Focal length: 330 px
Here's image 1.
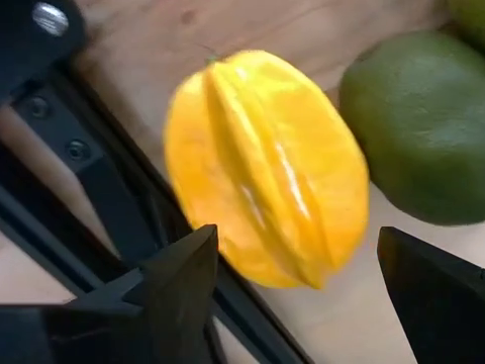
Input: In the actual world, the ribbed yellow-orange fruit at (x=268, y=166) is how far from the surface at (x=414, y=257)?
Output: approx. 2.4 inches
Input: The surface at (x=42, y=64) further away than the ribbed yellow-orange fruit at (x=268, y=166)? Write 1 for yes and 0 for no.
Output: 1
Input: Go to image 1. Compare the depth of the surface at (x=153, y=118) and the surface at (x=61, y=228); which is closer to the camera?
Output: the surface at (x=153, y=118)
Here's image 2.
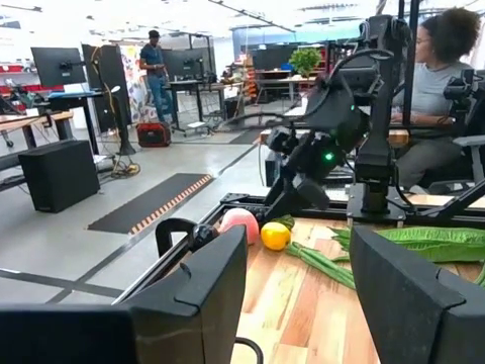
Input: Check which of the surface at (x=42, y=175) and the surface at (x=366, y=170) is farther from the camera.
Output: the surface at (x=42, y=175)
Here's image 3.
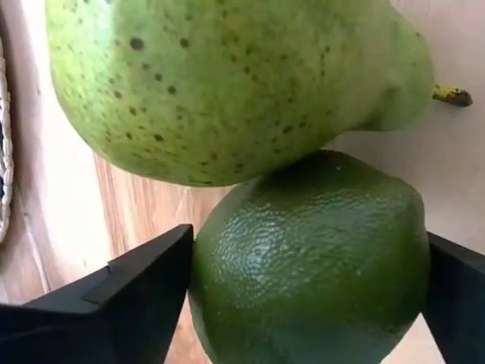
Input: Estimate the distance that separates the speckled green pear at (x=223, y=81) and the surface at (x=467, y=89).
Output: approx. 3.9 inches
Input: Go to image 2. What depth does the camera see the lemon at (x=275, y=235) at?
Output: approx. 24.4 inches
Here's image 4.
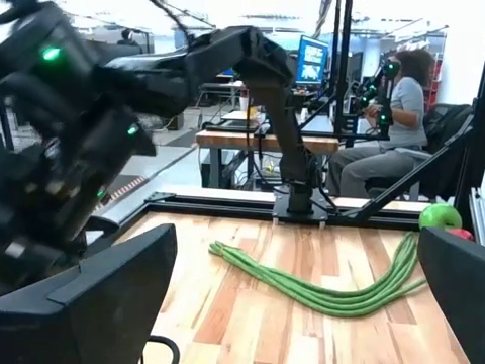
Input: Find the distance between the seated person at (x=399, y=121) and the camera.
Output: approx. 75.2 inches
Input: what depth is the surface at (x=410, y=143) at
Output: approx. 75.4 inches
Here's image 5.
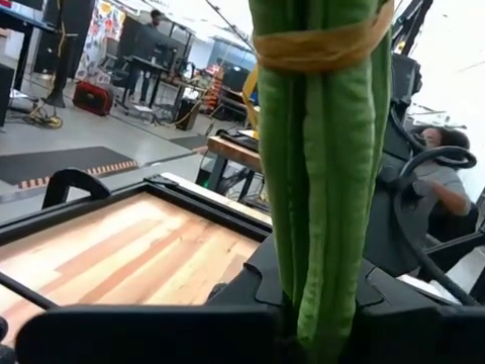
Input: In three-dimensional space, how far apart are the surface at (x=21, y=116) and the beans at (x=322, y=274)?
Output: approx. 169.1 inches
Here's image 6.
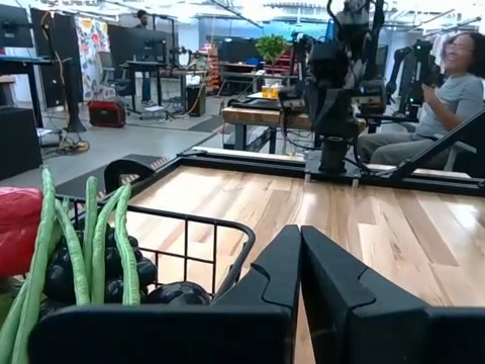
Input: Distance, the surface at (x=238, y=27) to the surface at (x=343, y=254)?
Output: approx. 210.6 inches
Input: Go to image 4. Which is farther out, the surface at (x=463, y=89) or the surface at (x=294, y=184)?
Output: the surface at (x=463, y=89)
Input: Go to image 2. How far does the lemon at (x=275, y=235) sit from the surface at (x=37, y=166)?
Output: approx. 117.8 inches
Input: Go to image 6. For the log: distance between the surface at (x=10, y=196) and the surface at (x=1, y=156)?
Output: approx. 134.0 inches
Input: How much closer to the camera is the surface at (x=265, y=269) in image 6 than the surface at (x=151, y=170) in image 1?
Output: 4.9 inches
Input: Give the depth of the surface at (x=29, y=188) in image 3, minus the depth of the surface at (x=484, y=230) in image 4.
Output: -16.7 inches
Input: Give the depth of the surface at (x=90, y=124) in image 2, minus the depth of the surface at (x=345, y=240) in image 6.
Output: 135.2 inches
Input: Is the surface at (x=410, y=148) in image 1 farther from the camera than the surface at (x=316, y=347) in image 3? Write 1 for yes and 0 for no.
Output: 1
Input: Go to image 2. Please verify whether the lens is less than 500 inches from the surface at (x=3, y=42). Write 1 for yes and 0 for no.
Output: 1
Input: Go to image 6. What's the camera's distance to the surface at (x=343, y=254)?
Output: approx. 3.1 inches
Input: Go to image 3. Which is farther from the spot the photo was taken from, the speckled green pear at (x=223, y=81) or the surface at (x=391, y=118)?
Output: the surface at (x=391, y=118)
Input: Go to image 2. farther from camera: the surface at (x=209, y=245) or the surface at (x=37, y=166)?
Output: the surface at (x=37, y=166)
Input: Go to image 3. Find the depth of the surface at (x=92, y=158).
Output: approx. 6.3 inches
